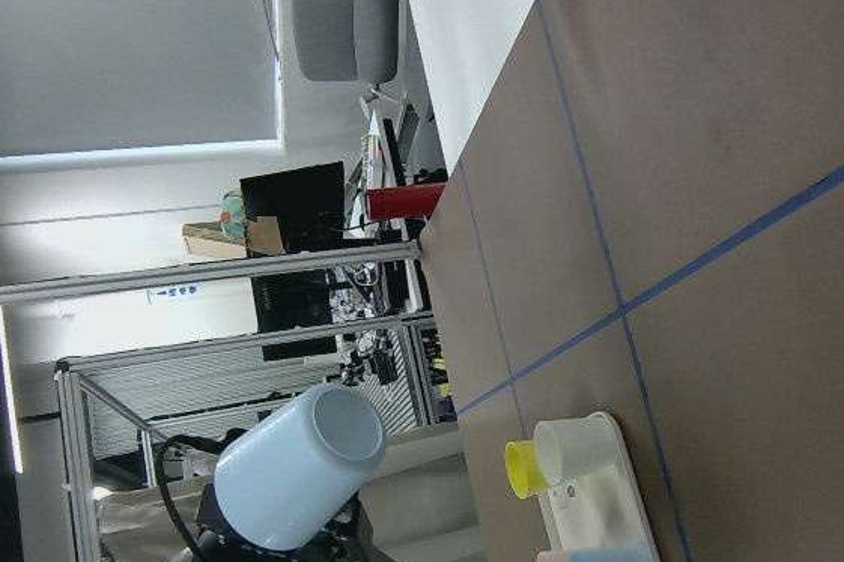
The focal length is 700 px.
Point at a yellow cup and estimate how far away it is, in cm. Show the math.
Pixel: (522, 468)
Edges: (513, 442), (533, 494)
Span in the image = sqrt((533 - 513)^2 + (494 - 442)^2) = 56 px
Real span: about 7.3 cm
Distance from the camera = focal length * real span / span in the image = 700 * 7.3 / 56 = 91.2 cm
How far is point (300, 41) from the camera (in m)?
2.922
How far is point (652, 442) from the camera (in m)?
0.750
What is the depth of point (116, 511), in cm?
179.8
